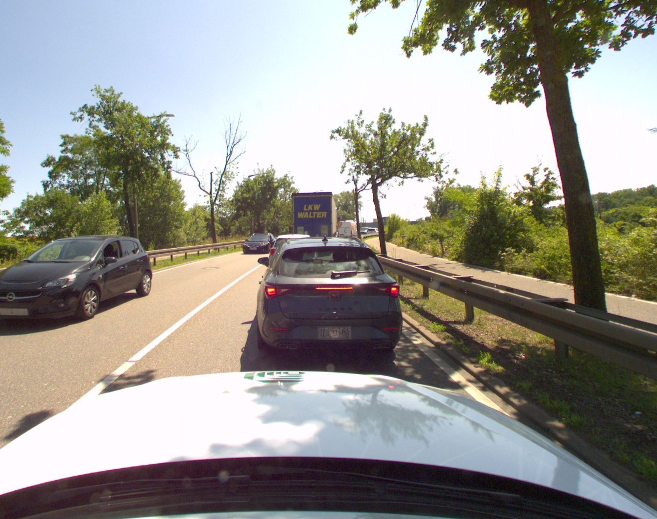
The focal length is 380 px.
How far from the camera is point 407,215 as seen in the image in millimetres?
37039

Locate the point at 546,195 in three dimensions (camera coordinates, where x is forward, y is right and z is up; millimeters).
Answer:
(17714, 9123, 2786)

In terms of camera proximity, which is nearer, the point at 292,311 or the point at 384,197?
the point at 292,311

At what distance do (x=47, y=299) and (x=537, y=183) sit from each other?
19.3m

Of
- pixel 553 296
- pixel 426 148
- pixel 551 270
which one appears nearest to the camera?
pixel 553 296

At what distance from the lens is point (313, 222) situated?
79.4ft

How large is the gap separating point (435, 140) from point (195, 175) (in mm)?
16634

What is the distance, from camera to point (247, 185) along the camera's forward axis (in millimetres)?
36949

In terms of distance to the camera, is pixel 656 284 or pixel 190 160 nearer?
pixel 656 284

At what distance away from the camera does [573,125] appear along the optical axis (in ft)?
15.8

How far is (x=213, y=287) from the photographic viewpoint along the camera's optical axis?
10117 mm

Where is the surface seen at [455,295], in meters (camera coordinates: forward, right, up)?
(5.82, 1.75, -0.49)

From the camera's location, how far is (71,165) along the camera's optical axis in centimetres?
3440

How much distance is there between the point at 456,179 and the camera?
1692 centimetres

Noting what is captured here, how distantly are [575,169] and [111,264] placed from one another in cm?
761

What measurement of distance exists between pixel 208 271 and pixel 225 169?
1524 centimetres

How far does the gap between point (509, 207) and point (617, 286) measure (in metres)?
5.39

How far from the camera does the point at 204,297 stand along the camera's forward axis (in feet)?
28.1

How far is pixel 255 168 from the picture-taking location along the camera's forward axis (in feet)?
129

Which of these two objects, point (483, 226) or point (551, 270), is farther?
point (483, 226)

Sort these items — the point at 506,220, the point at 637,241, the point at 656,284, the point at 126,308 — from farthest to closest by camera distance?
the point at 506,220
the point at 637,241
the point at 656,284
the point at 126,308

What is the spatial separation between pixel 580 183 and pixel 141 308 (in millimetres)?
7373

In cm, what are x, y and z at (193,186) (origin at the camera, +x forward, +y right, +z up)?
(2601, -998, 527)
